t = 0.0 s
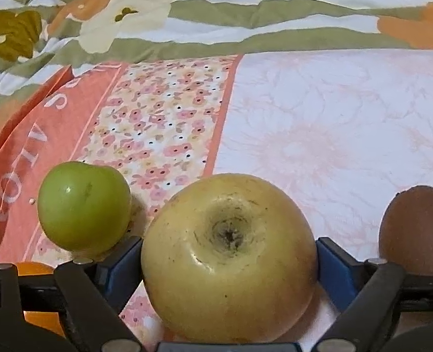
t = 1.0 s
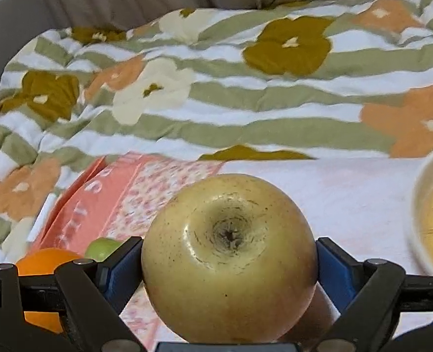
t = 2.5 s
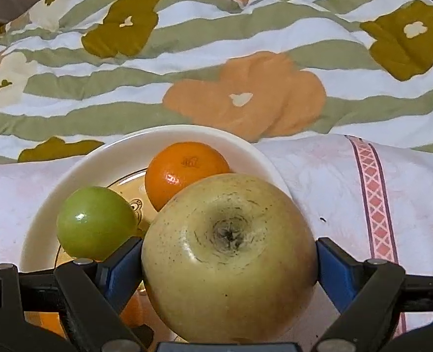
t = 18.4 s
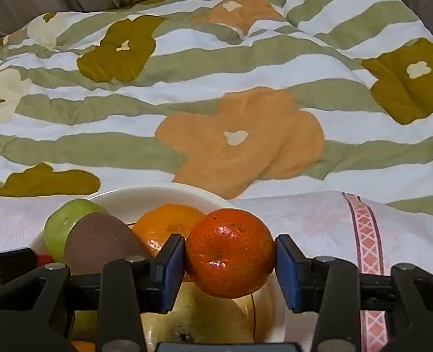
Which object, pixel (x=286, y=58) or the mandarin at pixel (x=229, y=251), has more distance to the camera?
pixel (x=286, y=58)
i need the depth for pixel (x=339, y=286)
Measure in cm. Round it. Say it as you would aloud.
eight centimetres
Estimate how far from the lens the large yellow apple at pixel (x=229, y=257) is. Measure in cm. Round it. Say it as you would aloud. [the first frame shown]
eleven centimetres
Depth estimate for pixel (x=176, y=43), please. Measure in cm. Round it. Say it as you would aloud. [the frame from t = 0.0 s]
sixty-seven centimetres
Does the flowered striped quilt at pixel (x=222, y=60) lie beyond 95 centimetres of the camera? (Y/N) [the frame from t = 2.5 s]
N
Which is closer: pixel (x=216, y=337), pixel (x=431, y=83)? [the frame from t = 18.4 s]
pixel (x=216, y=337)
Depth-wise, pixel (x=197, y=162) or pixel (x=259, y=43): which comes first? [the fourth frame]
pixel (x=197, y=162)
